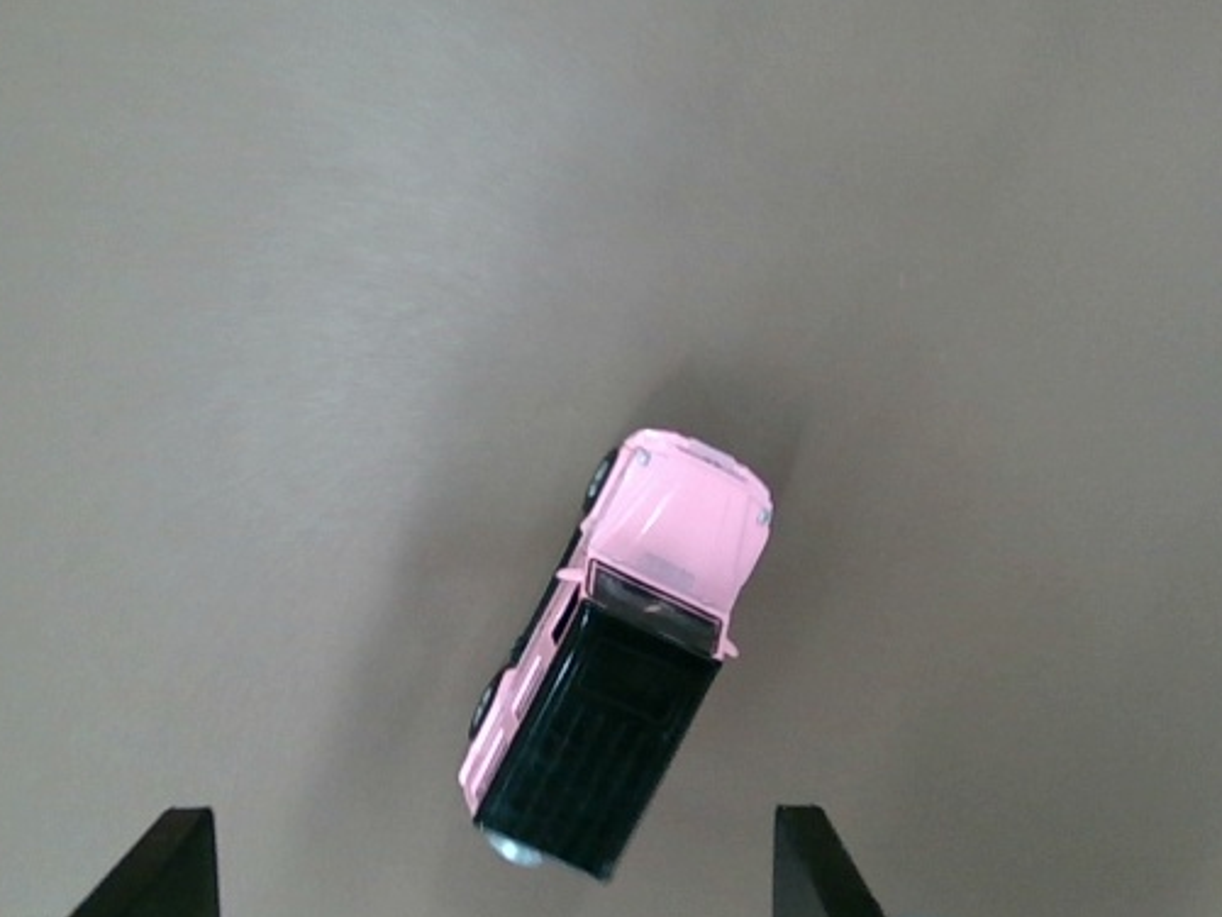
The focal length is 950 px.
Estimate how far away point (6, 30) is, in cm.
27.5
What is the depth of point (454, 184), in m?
0.286
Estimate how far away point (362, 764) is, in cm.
30.3
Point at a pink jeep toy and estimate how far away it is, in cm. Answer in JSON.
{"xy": [589, 708], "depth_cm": 25.4}
